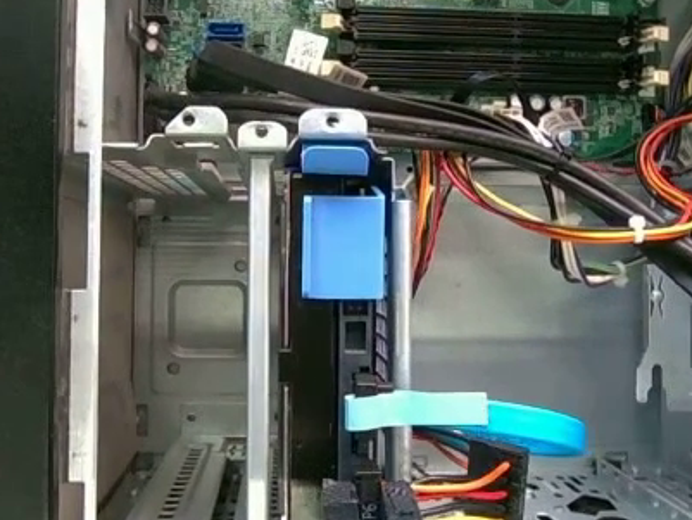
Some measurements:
What's the distance from my viewpoint to the disk at (346, 336)? Answer in cm. Leave out the unit.
Answer:
17.9
At what distance from the camera does the multicoloured power plug at (468, 491) appear? Answer in cm. Leave out the unit.
Answer:
17.9
the spot at pixel (195, 21) further from lens than the spot at pixel (306, 462)
Write 1 for yes and 0 for no.
Answer:
1
